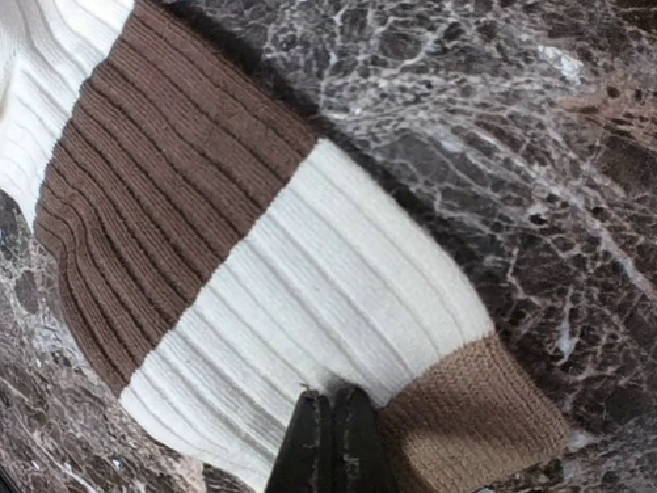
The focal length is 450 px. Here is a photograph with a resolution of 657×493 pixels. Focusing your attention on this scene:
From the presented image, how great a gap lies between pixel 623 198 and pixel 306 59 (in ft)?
0.213

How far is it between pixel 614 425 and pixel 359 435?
52 mm

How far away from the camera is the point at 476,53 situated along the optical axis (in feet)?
0.236

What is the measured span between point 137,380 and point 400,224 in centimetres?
7.5

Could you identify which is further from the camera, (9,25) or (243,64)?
(9,25)

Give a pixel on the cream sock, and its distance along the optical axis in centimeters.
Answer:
[251, 268], 9.0 centimeters

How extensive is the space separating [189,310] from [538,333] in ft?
0.236

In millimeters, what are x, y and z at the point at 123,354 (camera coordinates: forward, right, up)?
(103, -52, -27)

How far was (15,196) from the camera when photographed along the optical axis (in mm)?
125

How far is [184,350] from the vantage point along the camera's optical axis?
0.096 meters

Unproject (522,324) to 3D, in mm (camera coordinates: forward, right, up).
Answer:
(76, 35, -14)

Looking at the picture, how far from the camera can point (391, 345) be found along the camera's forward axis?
82mm

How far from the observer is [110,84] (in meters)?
0.099

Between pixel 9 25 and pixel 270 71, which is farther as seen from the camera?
pixel 9 25

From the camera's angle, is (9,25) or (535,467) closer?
(535,467)

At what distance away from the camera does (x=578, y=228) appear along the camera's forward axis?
0.229 ft

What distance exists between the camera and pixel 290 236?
8.6 centimetres

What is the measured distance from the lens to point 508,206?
0.074 meters
